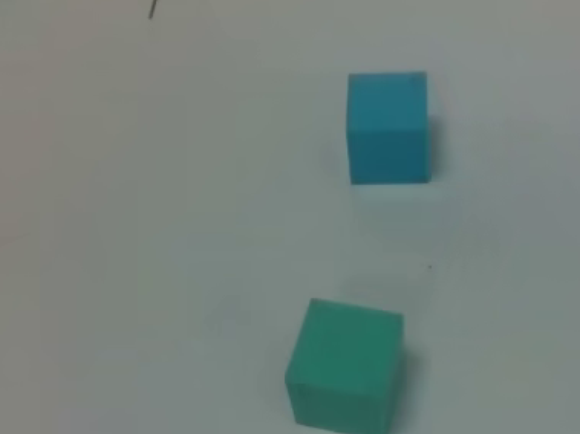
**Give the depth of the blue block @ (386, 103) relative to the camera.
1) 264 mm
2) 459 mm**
2) 459 mm

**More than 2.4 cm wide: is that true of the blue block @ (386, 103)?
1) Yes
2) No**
1) Yes

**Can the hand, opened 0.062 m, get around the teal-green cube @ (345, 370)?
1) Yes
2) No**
1) Yes

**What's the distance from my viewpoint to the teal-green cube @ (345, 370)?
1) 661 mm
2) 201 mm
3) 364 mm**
3) 364 mm

